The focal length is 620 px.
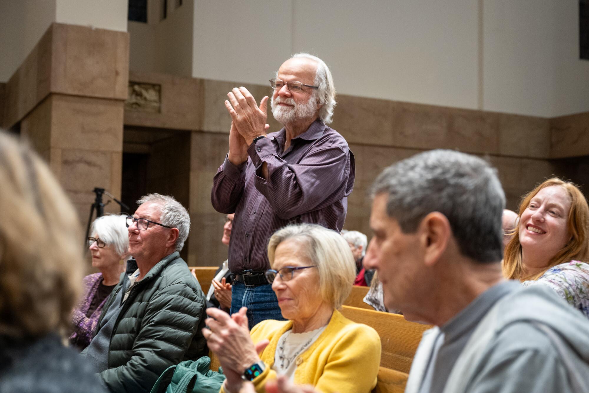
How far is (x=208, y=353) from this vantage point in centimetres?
321

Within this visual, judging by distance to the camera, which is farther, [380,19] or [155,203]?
[380,19]

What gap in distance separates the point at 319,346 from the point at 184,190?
653 cm

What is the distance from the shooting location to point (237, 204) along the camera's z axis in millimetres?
2984

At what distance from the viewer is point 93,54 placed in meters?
6.67

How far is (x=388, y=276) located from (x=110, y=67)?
607 cm

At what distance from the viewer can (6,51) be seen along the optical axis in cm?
890

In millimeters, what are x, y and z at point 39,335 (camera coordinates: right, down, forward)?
(-381, 208, 929)

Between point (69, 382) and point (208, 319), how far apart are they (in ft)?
3.03

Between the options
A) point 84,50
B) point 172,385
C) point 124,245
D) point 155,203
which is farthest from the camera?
point 84,50

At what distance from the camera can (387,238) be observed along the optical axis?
1.28 m

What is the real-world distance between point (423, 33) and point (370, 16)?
946 millimetres

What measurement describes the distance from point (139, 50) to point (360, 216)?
4133 millimetres

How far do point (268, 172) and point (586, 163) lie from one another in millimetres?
9236

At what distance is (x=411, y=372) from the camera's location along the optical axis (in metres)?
1.37

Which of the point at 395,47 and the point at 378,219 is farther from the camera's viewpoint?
the point at 395,47

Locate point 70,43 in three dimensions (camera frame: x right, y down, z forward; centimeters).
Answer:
(-236, -161, 657)

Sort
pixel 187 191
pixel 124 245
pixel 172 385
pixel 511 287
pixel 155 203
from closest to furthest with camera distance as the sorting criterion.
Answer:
pixel 511 287 < pixel 172 385 < pixel 155 203 < pixel 124 245 < pixel 187 191

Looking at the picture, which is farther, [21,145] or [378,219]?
[378,219]

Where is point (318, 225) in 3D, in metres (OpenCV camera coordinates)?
(0.09, 0.11, 2.34)

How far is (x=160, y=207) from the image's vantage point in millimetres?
3479

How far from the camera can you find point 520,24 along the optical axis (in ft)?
33.7

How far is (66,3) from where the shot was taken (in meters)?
6.62
